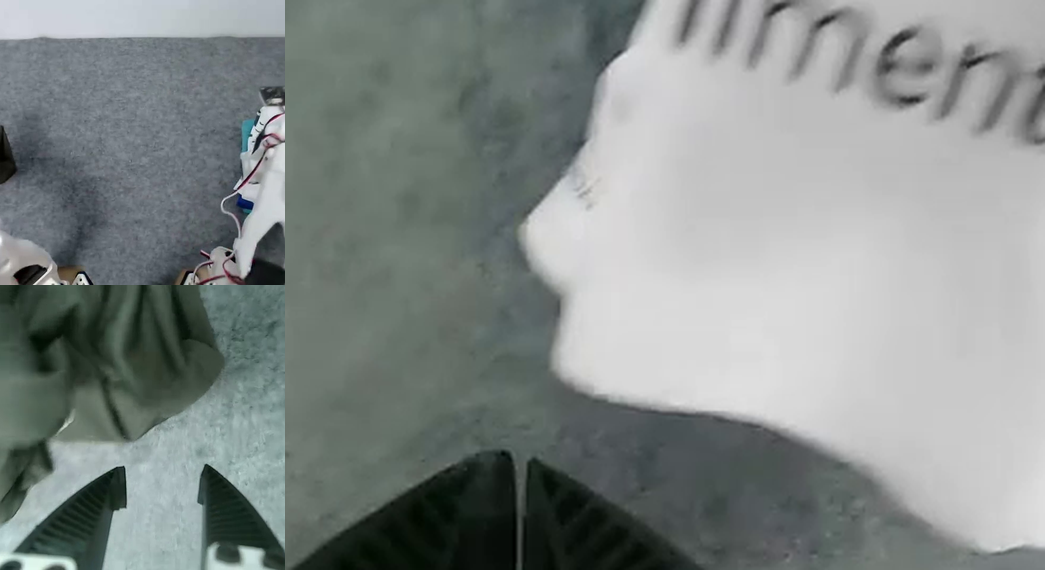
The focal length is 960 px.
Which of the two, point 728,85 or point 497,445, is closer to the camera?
point 728,85

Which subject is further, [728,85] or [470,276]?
[470,276]

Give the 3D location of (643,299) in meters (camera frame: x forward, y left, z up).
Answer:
(0.171, 0.004, -0.003)

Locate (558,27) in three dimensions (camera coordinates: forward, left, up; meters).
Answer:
(0.209, 0.023, 0.055)

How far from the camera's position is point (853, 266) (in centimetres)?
17.0

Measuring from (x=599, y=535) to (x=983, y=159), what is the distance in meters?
0.09

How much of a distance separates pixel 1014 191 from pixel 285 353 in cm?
16.3

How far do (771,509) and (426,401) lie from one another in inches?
3.67

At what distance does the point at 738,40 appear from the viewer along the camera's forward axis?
156 mm

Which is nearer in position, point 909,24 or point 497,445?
point 909,24

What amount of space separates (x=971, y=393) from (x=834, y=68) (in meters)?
0.06

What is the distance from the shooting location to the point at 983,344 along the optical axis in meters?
0.17

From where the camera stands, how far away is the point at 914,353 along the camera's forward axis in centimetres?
17.4

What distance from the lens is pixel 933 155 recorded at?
6.55 inches

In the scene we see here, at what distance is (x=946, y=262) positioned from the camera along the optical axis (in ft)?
0.56

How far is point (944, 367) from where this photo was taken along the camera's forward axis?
0.17m

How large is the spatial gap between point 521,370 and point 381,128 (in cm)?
6.6

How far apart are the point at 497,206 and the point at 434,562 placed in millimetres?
124

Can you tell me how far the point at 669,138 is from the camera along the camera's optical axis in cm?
16.2

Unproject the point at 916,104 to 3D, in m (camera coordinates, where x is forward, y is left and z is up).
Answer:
(0.164, -0.041, 0.029)

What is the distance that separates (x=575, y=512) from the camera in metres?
0.12
